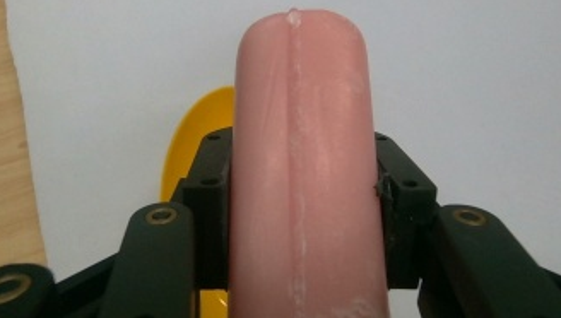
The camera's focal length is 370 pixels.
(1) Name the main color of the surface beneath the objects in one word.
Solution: White
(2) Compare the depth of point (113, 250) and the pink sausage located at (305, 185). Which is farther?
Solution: Point (113, 250)
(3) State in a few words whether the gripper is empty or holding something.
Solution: Holding a pink object
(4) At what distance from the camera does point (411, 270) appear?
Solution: 3.3 inches
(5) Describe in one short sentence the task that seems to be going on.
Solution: A gripper is holding a pink, rounded, sausage-like object above or near a yellow dish-like item.
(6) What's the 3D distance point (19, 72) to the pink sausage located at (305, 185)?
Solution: 9.5 inches
